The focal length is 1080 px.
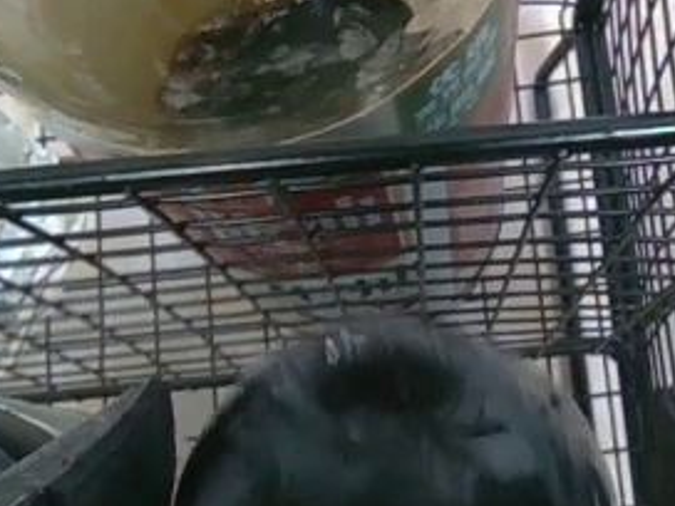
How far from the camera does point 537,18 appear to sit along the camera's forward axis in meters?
0.287

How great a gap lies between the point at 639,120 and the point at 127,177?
47 millimetres

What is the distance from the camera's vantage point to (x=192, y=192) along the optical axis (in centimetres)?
10.6

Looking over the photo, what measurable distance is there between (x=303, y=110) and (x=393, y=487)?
4.5 cm

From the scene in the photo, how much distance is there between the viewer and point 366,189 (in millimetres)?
120

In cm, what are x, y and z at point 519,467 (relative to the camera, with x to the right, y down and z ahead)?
(2.1, 2.5, 12.2)

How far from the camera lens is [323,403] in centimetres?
12.9

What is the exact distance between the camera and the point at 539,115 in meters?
0.287

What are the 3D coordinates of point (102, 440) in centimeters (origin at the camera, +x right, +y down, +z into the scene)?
(-2.6, 2.1, 12.2)

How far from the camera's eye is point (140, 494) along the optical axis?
13.3 centimetres

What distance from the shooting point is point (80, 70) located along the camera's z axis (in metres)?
0.098

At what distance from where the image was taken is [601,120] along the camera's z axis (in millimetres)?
96

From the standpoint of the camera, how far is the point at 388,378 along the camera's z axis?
129 millimetres

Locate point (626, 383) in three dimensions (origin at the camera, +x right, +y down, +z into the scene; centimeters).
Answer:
(7.0, 3.2, 25.5)

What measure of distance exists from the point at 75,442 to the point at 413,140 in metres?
0.053

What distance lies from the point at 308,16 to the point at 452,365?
52 millimetres
